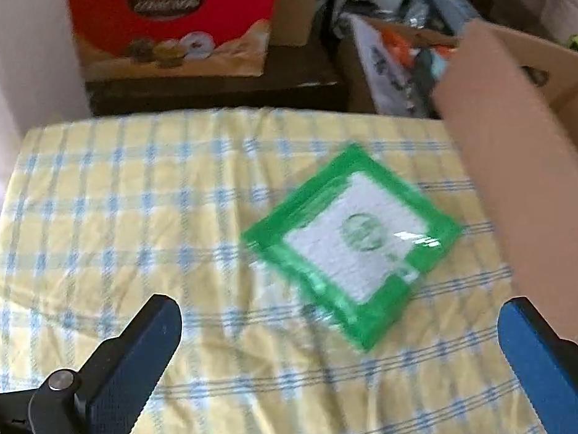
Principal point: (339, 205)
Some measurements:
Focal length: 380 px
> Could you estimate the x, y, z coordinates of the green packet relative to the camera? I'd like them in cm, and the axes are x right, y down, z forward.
1.1, 3.3, 27.3
